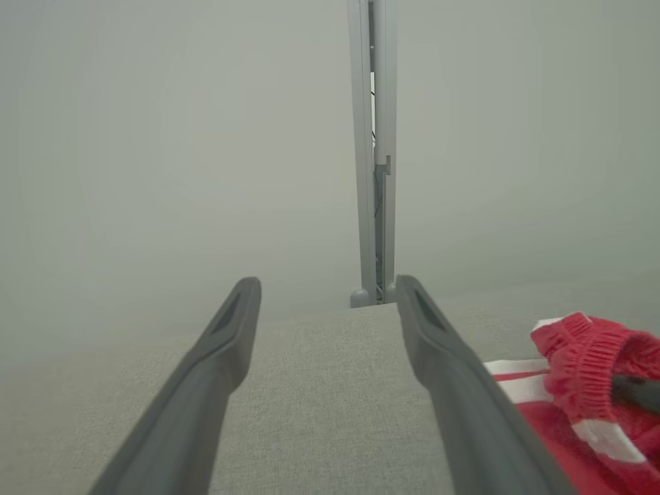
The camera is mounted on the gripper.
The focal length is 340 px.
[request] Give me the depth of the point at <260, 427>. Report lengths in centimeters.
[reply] 24.8 centimeters or so.
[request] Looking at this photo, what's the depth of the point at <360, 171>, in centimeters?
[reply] I'd say 65.4 centimeters.
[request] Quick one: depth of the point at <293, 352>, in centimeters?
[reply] It's about 33.7 centimeters away.
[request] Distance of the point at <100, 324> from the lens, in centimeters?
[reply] Close to 69.6 centimeters.
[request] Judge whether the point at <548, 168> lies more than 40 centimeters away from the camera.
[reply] yes
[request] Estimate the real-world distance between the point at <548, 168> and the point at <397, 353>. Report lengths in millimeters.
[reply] About 585 millimeters, straight-line.
